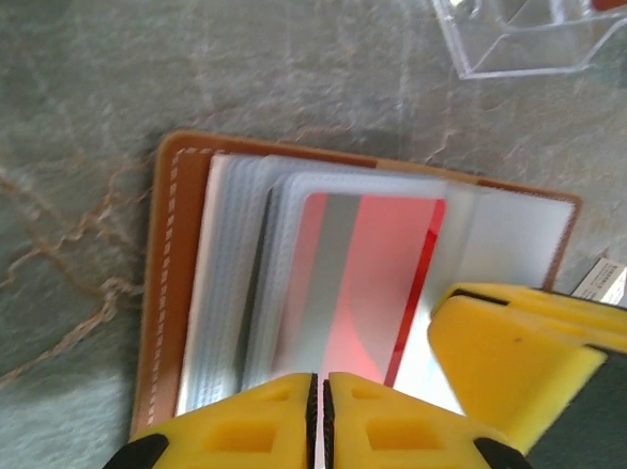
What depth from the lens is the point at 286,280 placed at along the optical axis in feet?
0.306

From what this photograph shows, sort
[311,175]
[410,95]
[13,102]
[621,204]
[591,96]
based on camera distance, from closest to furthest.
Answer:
[13,102], [311,175], [410,95], [591,96], [621,204]

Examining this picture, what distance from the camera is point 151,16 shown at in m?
0.074

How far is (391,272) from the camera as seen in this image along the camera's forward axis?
11.5 centimetres

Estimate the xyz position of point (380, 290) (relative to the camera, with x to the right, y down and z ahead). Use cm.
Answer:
(1.8, 1.5, 11.5)

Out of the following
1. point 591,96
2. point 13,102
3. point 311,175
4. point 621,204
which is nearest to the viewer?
point 13,102

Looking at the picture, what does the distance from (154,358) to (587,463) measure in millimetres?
95

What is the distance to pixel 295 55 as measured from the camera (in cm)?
9.3

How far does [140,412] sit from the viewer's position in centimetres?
9.6

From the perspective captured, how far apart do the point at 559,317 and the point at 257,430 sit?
0.308ft

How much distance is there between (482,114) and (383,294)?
73mm

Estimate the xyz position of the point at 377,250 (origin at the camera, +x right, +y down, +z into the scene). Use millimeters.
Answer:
(16, 4, 109)

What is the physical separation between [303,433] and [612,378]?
0.065 m

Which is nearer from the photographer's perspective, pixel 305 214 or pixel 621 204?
pixel 305 214

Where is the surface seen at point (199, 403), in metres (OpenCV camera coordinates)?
(-0.027, 0.039, 0.097)

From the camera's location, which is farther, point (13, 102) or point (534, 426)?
point (534, 426)

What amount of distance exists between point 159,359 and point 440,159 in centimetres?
10.1

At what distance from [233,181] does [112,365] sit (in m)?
0.050

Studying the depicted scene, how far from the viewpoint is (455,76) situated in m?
0.128

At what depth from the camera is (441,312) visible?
0.117 metres

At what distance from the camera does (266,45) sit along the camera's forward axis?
0.291 ft

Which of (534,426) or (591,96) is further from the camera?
(591,96)

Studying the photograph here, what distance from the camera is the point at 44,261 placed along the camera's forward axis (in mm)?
77
